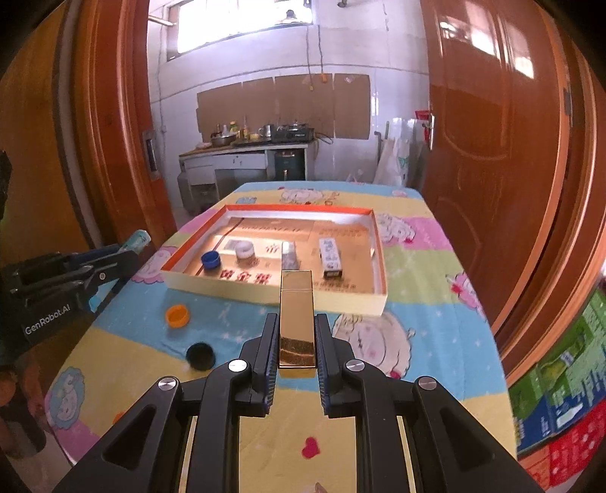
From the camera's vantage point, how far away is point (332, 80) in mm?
1672

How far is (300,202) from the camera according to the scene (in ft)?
1.755

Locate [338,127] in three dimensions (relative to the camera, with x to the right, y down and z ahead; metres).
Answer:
(0.371, -1.245, 1.935)

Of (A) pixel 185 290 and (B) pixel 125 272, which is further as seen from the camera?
(A) pixel 185 290

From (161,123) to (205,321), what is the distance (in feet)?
9.868

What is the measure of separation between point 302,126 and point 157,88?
202.3 centimetres

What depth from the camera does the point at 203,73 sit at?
69.08 inches

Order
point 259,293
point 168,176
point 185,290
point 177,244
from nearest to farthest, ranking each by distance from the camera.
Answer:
point 259,293
point 185,290
point 177,244
point 168,176

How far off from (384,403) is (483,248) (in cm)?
72.9

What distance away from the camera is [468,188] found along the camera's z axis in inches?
24.28

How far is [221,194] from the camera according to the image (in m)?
2.046

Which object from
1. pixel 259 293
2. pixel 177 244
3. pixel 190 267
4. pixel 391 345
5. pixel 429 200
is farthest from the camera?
pixel 429 200

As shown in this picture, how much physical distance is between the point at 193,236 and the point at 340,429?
0.351 m

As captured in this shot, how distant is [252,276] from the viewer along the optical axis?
320 mm

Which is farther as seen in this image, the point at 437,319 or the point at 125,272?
the point at 437,319

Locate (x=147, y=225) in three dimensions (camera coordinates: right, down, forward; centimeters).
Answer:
(-29.1, -6.8, 38.0)

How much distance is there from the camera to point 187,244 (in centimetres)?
35.1

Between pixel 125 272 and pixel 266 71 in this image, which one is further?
pixel 266 71

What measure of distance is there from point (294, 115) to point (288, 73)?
18.32 inches

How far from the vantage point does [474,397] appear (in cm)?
14.8

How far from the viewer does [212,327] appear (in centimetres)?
24.7

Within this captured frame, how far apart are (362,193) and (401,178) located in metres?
1.059

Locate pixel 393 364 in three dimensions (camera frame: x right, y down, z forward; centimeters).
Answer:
(9.2, 10.2, 19.9)
